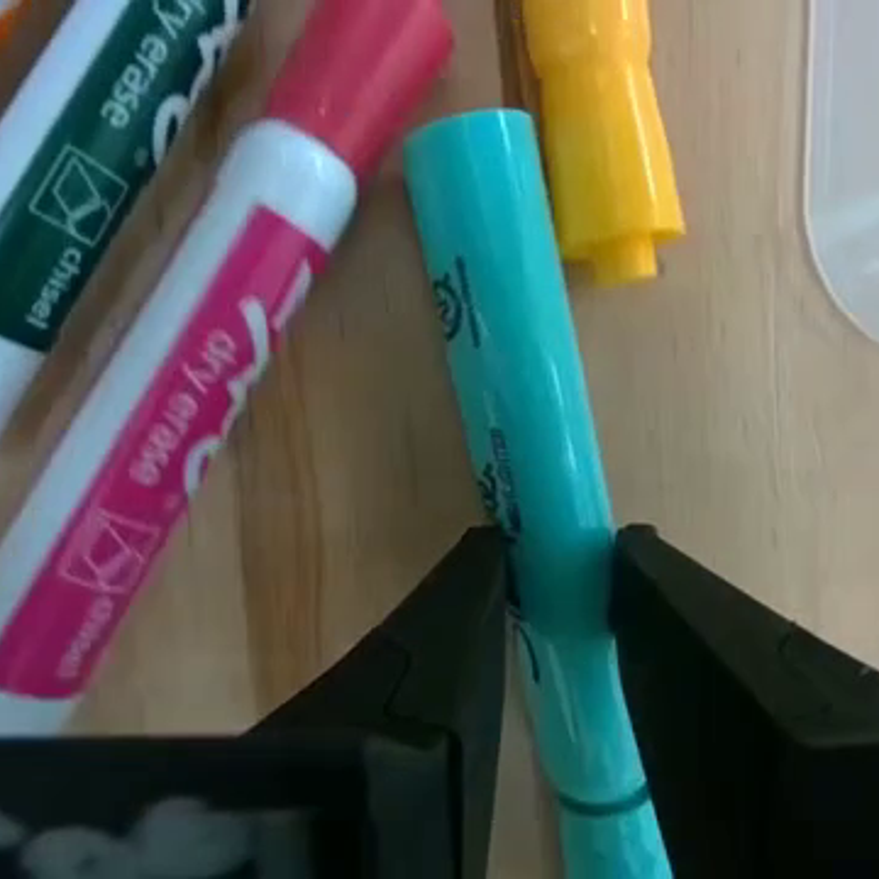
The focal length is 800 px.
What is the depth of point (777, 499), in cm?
12.1
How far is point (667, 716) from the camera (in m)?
0.083
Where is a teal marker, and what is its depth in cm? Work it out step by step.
Position in the image: (521, 477)
Edge pixels: (488, 511), (606, 487)
Apparent size = √((606 - 488)² + (511 - 487)²) = 120 px
Physical size ≈ 1.5 cm
Depth = focal length × physical size / apparent size = 800 × 1.5 / 120 = 10.0 cm
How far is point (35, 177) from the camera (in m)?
0.088
